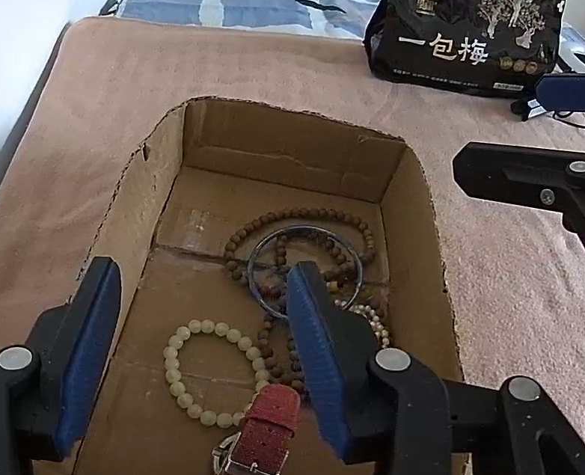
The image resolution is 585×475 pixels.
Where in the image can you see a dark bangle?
(250, 271)

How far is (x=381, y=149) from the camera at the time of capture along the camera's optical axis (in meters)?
0.314

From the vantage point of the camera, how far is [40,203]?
0.949 ft

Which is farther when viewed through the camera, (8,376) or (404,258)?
(404,258)

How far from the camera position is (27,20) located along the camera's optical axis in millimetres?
334

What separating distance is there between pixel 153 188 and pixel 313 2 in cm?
49.5

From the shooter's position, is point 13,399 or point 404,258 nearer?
point 13,399

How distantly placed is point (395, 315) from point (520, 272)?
128 mm

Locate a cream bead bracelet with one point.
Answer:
(210,371)

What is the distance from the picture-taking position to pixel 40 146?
1.061ft

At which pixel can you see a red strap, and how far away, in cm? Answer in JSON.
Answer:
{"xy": [259, 453], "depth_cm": 16.2}

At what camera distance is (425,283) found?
255mm

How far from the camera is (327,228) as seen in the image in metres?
0.318

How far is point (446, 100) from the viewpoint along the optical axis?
486mm

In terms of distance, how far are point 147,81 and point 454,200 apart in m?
0.304

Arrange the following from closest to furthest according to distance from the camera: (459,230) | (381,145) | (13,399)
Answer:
(13,399) → (381,145) → (459,230)

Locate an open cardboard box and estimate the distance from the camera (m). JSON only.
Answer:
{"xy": [412, 161], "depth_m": 0.300}

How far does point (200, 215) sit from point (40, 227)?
0.360 feet

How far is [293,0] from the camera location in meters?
0.630

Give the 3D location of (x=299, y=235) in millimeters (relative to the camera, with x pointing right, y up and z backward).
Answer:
(5, 1, -307)

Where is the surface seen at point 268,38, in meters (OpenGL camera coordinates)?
(-0.022, 0.228, -0.499)
